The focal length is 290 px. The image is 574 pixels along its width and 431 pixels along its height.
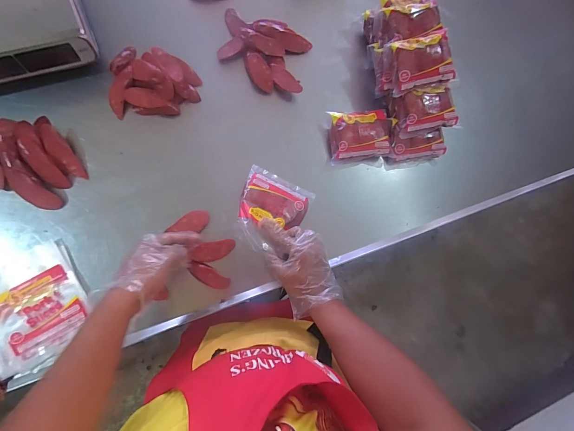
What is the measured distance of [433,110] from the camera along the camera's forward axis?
2.146 ft

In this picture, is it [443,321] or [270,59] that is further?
[443,321]

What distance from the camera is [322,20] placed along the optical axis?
2.384 feet

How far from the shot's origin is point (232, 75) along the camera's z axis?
67.2 centimetres

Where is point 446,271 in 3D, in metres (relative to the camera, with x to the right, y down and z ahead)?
(0.842, 0.295, 1.550)

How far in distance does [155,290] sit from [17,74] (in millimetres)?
497

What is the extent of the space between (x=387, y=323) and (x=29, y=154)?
146.4 cm

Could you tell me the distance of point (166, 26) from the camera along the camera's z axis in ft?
2.136

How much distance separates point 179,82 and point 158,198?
0.803 feet

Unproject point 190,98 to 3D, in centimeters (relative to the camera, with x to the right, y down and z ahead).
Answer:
(-20.9, -25.2, 63.4)

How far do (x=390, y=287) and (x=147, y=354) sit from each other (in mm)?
1164

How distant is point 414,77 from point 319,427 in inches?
25.33

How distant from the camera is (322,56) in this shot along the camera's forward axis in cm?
71.2

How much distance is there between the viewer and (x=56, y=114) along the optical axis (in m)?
0.602

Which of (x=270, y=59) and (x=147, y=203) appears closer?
(x=147, y=203)

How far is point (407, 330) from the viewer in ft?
4.714

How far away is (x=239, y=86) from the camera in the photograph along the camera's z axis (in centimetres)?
67.7

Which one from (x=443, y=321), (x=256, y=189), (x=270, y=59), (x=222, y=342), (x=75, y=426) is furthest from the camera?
(x=443, y=321)

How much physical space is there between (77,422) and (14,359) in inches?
10.66

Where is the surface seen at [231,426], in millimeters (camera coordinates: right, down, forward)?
(-52, 198, 276)

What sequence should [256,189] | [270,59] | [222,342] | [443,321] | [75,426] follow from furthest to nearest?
[443,321]
[270,59]
[256,189]
[222,342]
[75,426]

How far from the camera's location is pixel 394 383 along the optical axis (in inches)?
16.08

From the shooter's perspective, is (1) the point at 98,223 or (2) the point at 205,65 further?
(2) the point at 205,65
